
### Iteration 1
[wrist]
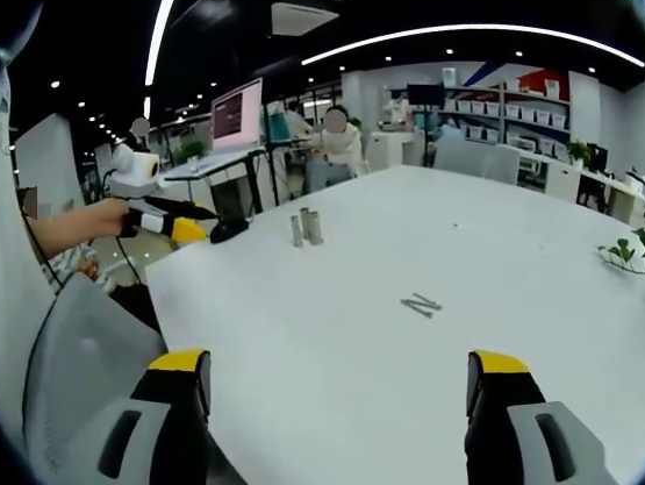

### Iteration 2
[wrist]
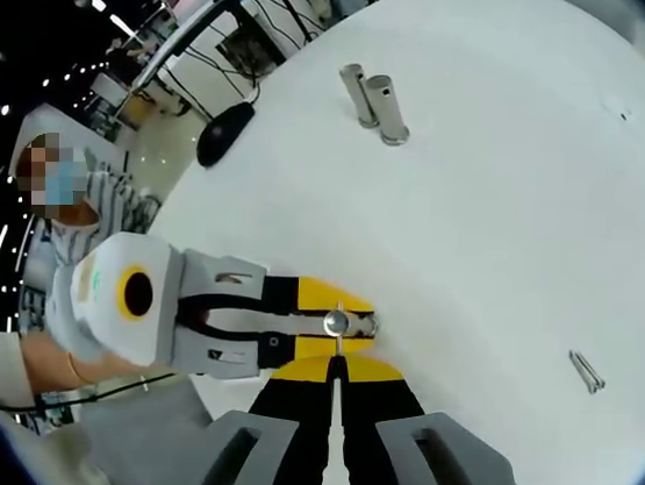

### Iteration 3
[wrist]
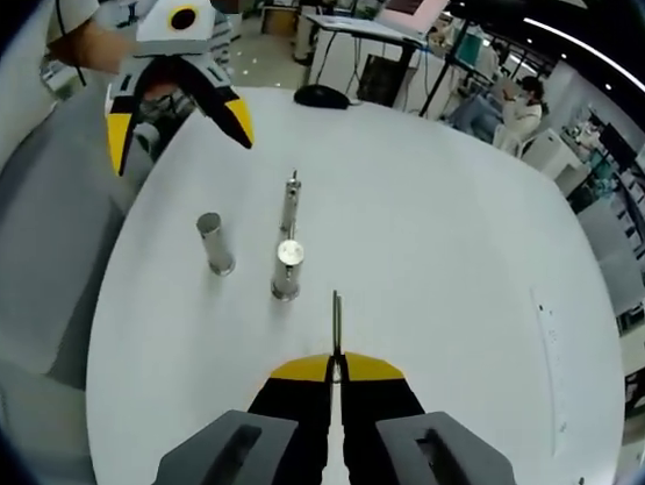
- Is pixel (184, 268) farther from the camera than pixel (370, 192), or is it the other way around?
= pixel (370, 192)
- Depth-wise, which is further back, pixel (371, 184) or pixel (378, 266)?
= pixel (371, 184)
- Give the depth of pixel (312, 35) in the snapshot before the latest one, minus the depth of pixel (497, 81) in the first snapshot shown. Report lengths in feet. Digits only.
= -6.6
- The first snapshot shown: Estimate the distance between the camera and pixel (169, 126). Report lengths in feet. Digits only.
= 14.0
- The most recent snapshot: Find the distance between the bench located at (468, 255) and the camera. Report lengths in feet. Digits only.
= 1.0
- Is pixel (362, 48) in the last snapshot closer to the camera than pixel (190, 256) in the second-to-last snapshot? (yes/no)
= no
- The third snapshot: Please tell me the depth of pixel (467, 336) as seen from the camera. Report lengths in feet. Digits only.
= 0.7
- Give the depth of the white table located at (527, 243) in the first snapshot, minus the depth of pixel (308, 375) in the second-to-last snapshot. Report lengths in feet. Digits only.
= 1.0
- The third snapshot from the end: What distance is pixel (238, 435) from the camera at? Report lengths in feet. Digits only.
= 0.6
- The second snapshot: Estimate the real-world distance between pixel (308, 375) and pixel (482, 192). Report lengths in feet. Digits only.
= 0.6
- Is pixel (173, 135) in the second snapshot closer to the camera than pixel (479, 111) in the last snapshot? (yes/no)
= no
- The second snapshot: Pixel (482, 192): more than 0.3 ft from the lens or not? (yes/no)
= yes
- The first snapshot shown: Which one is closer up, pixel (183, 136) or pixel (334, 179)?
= pixel (334, 179)
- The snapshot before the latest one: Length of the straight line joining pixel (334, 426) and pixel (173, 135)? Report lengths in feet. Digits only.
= 10.5
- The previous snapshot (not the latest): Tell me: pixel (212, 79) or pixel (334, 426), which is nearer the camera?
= pixel (334, 426)
